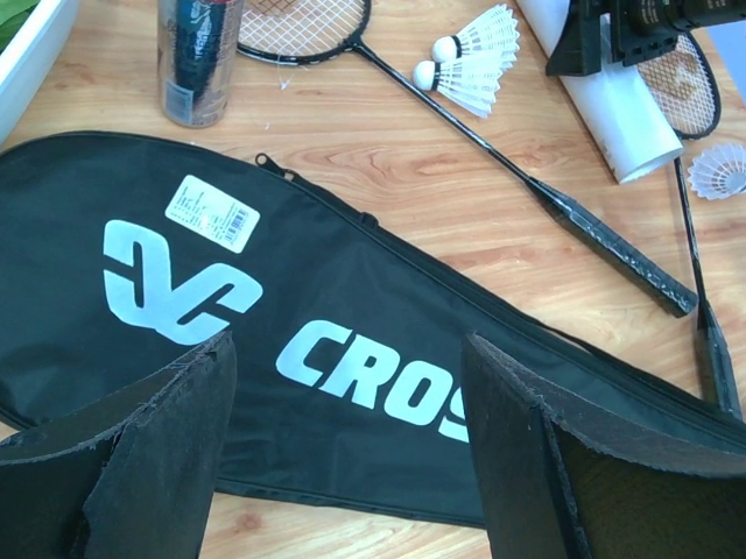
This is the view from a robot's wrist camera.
Do you know how wide the white feather shuttlecock at column 464, row 78 is? Roughly is fine. Use a full sentence.
Answer: The white feather shuttlecock at column 464, row 78 has a width of 0.04 metres.
How far back from the lens is the can? Roughly is fine. Use a full sentence.
Answer: From the viewpoint of this photo, the can is 0.32 metres away.
Determine the length of the white feather shuttlecock at column 464, row 78. Roughly is fine. Use a full sentence.
Answer: The maximum extent of the white feather shuttlecock at column 464, row 78 is roughly 0.07 metres.
Quick one: depth of the white feather shuttlecock at column 464, row 78? Roughly is fine. Use a full sentence.
Answer: The camera is separated from the white feather shuttlecock at column 464, row 78 by 0.46 metres.
Not the pixel distance, the real one: how far is the white tube at column 639, row 144 from the can at column 210, row 40? Roughly is fine. Use a full sentence.
Answer: A straight line from the white tube at column 639, row 144 to the can at column 210, row 40 would be 0.42 metres long.
